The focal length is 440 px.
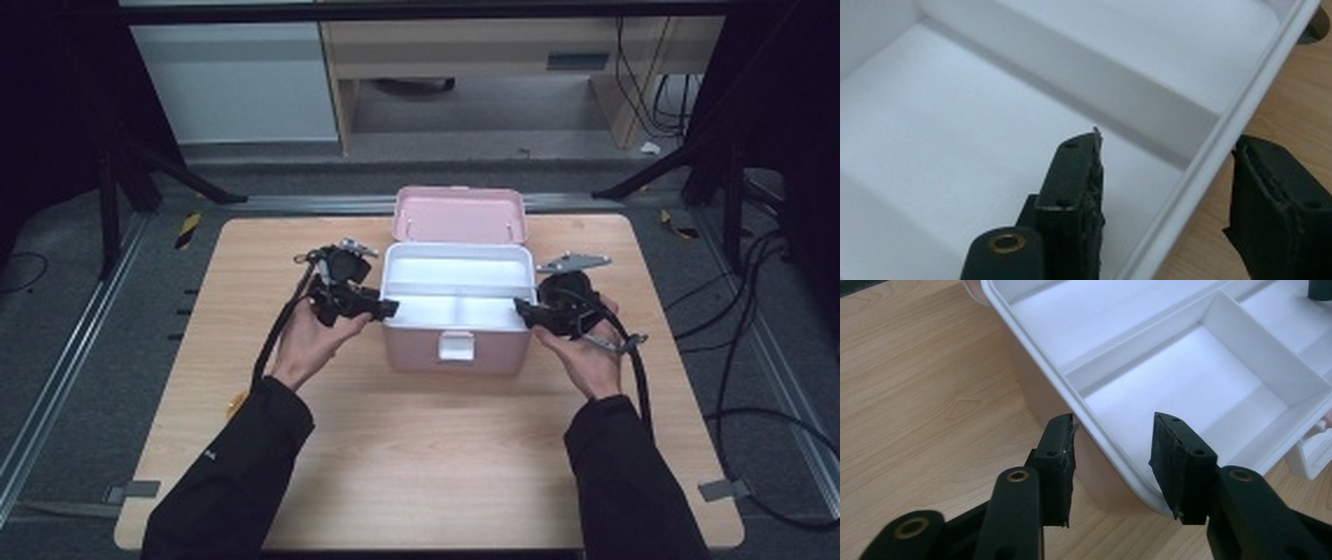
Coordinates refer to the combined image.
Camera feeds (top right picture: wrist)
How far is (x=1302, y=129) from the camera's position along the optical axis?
0.800ft

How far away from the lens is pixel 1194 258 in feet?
0.678

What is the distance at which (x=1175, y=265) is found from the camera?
20.6cm

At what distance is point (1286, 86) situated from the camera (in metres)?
0.261

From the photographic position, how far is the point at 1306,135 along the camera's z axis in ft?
0.792

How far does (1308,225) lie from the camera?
6.7cm
